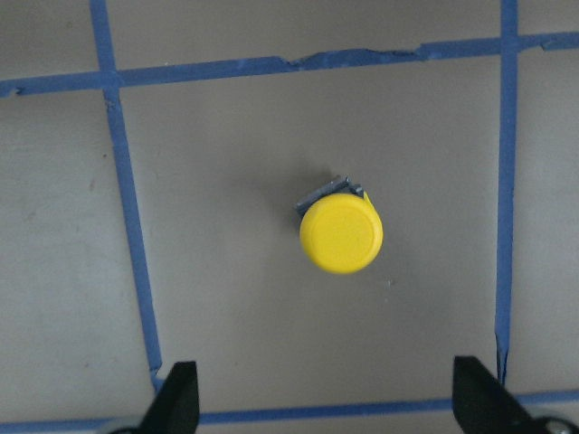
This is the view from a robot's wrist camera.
1. pointing at the yellow button: required horizontal and vertical move
Options: 11 millimeters to the right and 48 millimeters up | 11 millimeters to the right and 48 millimeters down
11 millimeters to the right and 48 millimeters up
2. Approach-axis distance from fingertips to the yellow button, please.
Options: 15 millimeters | 47 millimeters | 83 millimeters | 27 millimeters
47 millimeters
